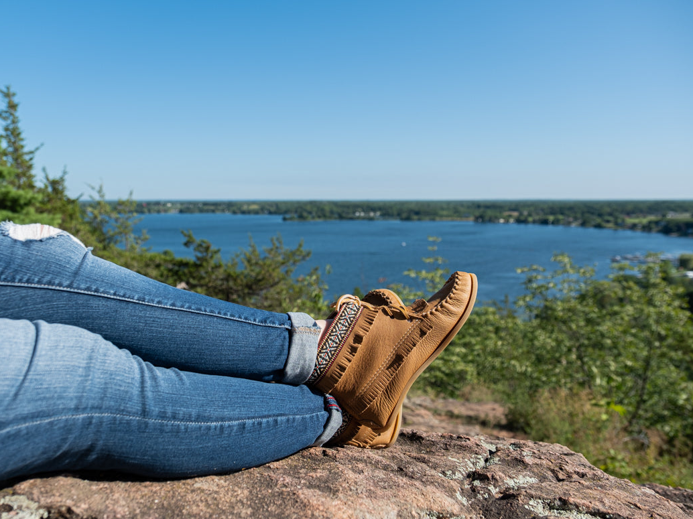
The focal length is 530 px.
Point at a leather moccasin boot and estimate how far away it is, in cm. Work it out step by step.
Location: (389, 352)
Endpoints: (334, 440), (458, 272)
Apparent span = √((458 − 334)² + (440 − 272)²) = 209 px
Physical span ≈ 26.3 cm
Depth = focal length × physical span ÷ apparent span = 530 × 26.3 ÷ 209 = 66.7 cm
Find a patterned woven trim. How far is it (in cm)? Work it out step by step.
Location: (334, 340)
Endpoints: (310, 382), (354, 305)
Apparent span = √((354 − 310)² + (382 − 305)²) = 89 px
Physical span ≈ 11.1 cm
Depth = focal length × physical span ÷ apparent span = 530 × 11.1 ÷ 89 = 66.1 cm
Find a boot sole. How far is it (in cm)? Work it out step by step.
Location: (429, 361)
Endpoints: (385, 445), (475, 276)
Apparent span = √((475 − 385)² + (445 − 276)²) = 191 px
Physical span ≈ 24.5 cm
Depth = focal length × physical span ÷ apparent span = 530 × 24.5 ÷ 191 = 68.0 cm
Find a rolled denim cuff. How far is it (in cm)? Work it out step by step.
Location: (301, 348)
Endpoints: (296, 384), (305, 314)
Apparent span = √((305 − 296)² + (384 − 314)²) = 71 px
Physical span ≈ 8.3 cm
Depth = focal length × physical span ÷ apparent span = 530 × 8.3 ÷ 71 = 62.0 cm
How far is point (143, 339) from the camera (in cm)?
55.1
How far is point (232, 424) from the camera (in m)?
0.54
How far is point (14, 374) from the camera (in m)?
0.43
